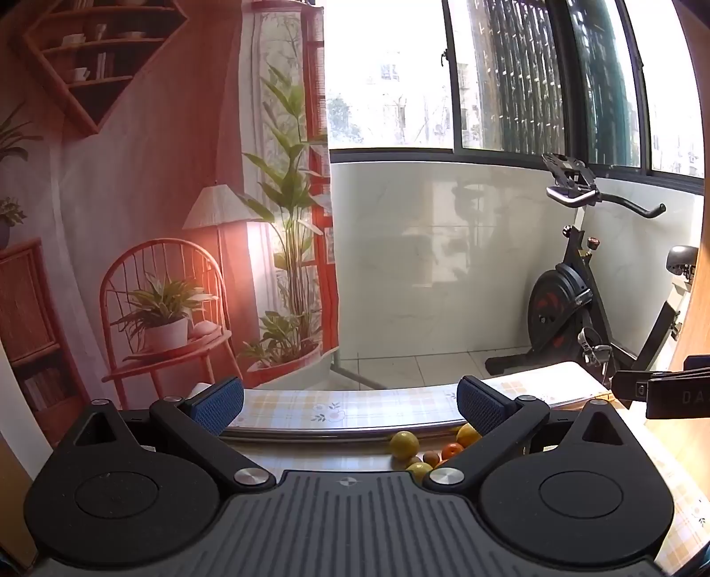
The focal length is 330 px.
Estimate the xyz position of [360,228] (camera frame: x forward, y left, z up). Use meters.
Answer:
(1.503, -0.049, 0.331)

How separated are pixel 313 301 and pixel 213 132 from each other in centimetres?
73.6

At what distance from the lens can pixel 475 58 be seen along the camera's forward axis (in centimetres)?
134.5

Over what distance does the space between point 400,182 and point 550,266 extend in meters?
0.92

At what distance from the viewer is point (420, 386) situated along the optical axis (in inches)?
58.83

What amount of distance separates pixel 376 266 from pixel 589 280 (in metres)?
0.97

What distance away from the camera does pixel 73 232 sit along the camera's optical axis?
0.63m

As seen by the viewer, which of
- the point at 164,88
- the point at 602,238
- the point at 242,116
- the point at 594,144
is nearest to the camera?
the point at 164,88

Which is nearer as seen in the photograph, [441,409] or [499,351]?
[441,409]

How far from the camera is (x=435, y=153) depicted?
4.832ft

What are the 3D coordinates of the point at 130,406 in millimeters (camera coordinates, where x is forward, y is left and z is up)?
(837, 686, -330)

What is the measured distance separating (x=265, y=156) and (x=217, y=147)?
7.18 inches

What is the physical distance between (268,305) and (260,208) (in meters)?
0.34

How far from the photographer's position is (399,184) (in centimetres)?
143.4

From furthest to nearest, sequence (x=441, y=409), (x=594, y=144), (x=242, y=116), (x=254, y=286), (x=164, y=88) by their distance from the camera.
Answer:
1. (x=594, y=144)
2. (x=254, y=286)
3. (x=242, y=116)
4. (x=164, y=88)
5. (x=441, y=409)

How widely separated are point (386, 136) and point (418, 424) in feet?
4.54

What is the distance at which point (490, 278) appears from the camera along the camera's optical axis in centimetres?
159.5

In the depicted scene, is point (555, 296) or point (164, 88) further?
point (555, 296)

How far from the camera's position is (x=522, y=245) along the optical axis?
4.992 ft

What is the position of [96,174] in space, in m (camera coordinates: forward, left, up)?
(0.640, 0.668, 0.333)

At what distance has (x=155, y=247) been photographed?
0.82m

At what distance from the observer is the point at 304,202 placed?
1.18m
